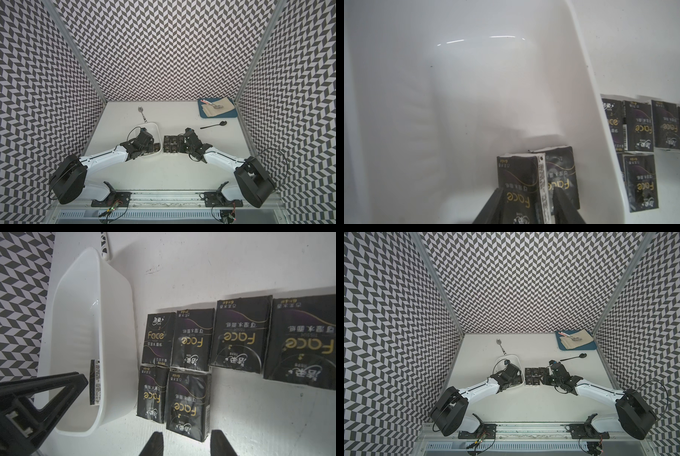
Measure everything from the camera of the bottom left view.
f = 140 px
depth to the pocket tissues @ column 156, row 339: 17.0 centimeters
